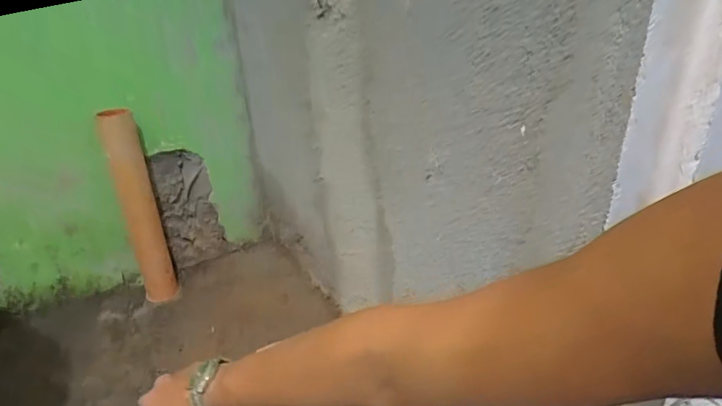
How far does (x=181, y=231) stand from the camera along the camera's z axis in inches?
37.68

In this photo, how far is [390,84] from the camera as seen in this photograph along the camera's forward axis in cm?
49.8

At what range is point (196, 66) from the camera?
0.83 meters

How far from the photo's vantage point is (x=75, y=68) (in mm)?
737

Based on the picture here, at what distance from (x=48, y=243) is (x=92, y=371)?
0.822 feet

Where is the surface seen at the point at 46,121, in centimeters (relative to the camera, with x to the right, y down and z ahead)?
(-51.5, -13.3, 76.8)

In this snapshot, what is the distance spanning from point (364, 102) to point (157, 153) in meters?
0.49

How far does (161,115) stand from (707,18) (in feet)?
2.65

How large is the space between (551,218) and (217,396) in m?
0.35

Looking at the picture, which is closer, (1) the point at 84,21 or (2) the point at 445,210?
(2) the point at 445,210

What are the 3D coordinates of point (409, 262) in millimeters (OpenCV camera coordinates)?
(59, 72, 569)

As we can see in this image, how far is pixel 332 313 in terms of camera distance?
33.34 inches

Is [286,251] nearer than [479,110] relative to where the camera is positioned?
No

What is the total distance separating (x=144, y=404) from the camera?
20.55 inches

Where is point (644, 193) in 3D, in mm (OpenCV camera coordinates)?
(205, -7, 338)

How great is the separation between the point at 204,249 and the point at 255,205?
139 millimetres

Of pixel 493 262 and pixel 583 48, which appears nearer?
pixel 583 48

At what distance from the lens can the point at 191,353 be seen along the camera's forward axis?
788mm

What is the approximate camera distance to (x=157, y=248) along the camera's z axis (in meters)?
0.90

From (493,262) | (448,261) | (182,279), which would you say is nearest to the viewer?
(493,262)

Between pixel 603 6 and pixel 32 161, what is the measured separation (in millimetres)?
855

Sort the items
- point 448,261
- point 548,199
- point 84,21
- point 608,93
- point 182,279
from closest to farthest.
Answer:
point 608,93, point 548,199, point 448,261, point 84,21, point 182,279

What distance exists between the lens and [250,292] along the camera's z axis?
38.63 inches
